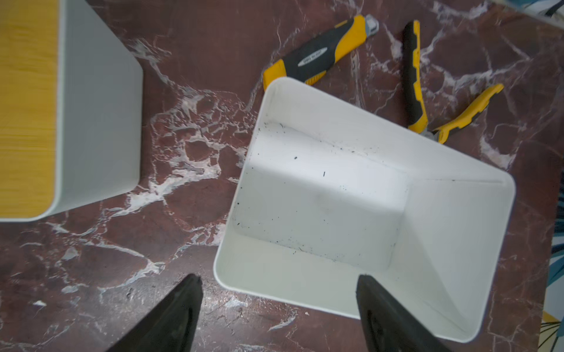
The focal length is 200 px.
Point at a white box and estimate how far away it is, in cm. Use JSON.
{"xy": [357, 198], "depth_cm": 23.9}
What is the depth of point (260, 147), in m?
0.218
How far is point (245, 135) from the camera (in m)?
0.216
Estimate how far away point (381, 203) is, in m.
0.245
